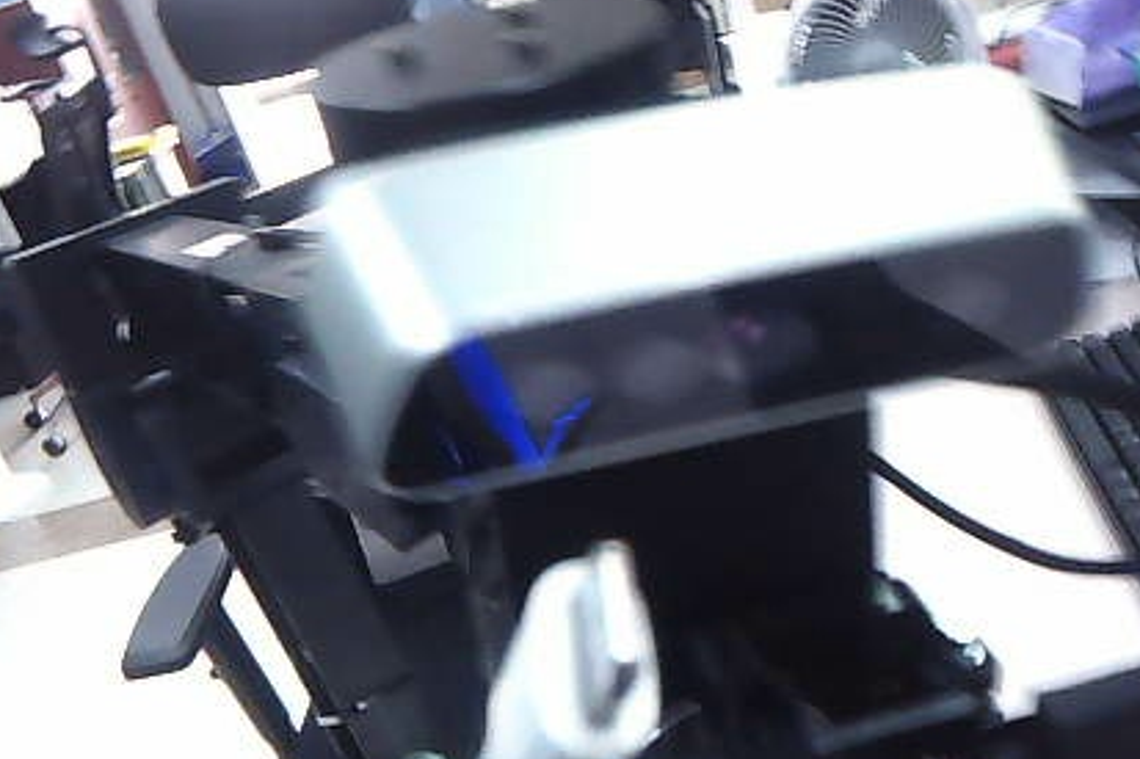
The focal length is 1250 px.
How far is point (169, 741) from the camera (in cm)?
288.3
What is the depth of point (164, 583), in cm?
154.4
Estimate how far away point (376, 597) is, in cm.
50.0
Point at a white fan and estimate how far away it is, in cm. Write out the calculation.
Position in the image: (870, 15)
Opposite edges: (793, 24), (960, 2)
Size in pixels = sqrt((960 - 793)**2 + (24 - 2)**2) = 168 px
True size ~ 17.8 cm
Distance = focal length * true size / size in pixels = 1250 * 17.8 / 168 = 132.4 cm
